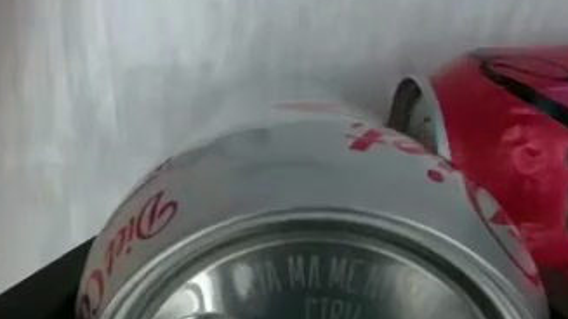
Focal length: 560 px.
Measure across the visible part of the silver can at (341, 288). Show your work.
True size ≈ 5.8 cm
Edges: (82, 288), (539, 288)
Size in the image = 539 - 82 = 457 px
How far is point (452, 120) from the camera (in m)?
0.124
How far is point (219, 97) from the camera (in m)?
0.182
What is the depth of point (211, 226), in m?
0.064
